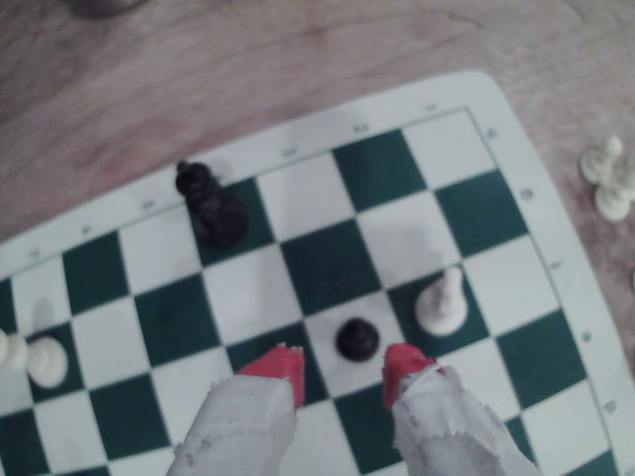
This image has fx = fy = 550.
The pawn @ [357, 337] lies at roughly 21.8 centimetres from the camera.
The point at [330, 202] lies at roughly 25.6 centimetres from the camera.
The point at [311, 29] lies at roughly 29.7 centimetres from the camera.
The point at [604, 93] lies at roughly 26.8 centimetres from the camera.
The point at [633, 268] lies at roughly 23.2 centimetres from the camera.
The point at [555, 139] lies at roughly 26.0 centimetres from the camera.
